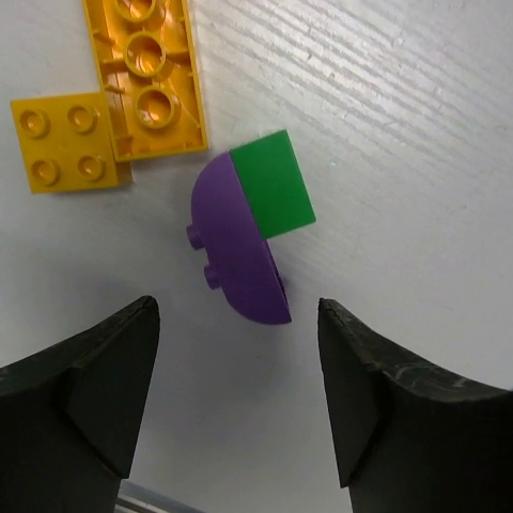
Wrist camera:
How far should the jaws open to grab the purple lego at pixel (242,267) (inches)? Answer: 0.8 inches
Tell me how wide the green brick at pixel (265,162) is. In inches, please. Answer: 0.7 inches
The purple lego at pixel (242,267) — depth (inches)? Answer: 5.6 inches
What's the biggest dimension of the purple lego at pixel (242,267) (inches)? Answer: 2.2 inches
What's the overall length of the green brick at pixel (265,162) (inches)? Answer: 1.2 inches
